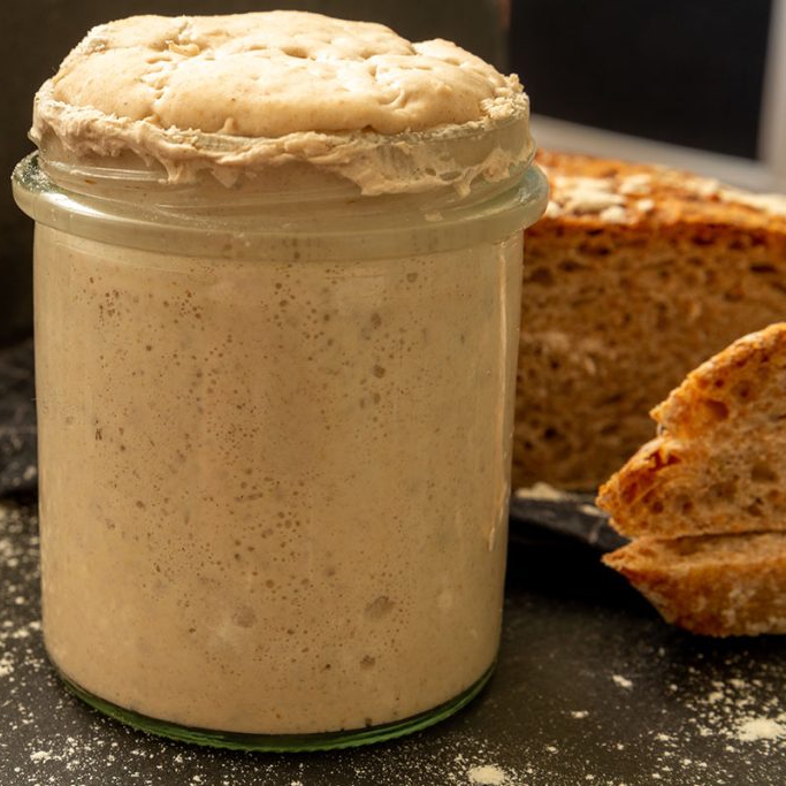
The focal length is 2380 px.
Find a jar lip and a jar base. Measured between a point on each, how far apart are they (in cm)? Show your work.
Jar lip: pixel (282, 213), depth ≈ 41.6 cm
Jar base: pixel (281, 738), depth ≈ 45.2 cm
Difference in the image plane ≈ 9.7 cm
Depth difference = 45.2 − 41.6 = 3.6 cm
Distance = √(difference in the image plane² + depth difference²) = √(9.7² + 3.6²) = 10.3 cm
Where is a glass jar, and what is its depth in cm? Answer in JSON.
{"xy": [273, 444], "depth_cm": 43.0}
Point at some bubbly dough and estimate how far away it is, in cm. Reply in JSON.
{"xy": [284, 102], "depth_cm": 41.2}
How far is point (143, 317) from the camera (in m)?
0.430
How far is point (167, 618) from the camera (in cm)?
44.7
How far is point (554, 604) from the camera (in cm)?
51.8
